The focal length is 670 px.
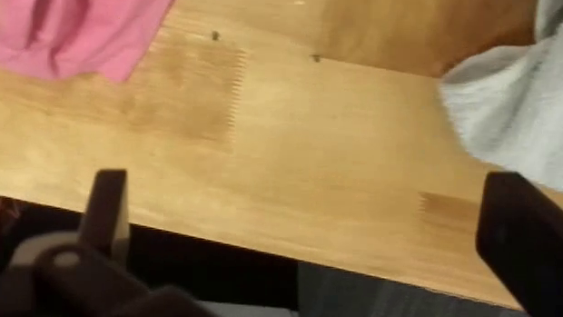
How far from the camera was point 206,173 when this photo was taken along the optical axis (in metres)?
0.47

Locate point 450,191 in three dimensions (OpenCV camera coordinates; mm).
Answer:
(109, 20, 464)

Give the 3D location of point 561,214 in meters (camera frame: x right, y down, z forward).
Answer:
(0.055, 0.011, 0.144)

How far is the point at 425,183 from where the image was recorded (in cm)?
46.3

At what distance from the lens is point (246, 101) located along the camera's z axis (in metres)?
0.44

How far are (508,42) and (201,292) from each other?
2.257 feet

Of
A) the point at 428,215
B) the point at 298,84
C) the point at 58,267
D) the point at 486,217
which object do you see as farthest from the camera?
the point at 428,215

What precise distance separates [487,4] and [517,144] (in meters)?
0.09

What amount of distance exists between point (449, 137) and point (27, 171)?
29.3cm

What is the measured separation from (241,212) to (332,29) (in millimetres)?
146

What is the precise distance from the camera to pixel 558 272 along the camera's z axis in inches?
5.51

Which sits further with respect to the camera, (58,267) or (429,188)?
(429,188)

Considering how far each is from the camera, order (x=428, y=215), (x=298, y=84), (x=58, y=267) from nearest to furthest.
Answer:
(x=58, y=267) < (x=298, y=84) < (x=428, y=215)

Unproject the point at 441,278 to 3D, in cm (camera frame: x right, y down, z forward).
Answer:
(10.9, 8.2, 49.4)

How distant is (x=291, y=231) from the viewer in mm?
483

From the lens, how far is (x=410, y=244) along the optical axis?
484mm

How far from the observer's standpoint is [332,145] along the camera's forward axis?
45.3cm

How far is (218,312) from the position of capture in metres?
0.98

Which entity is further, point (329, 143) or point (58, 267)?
point (329, 143)

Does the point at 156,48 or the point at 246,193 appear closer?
the point at 156,48

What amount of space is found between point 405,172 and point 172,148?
156mm

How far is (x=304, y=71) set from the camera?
0.43 m
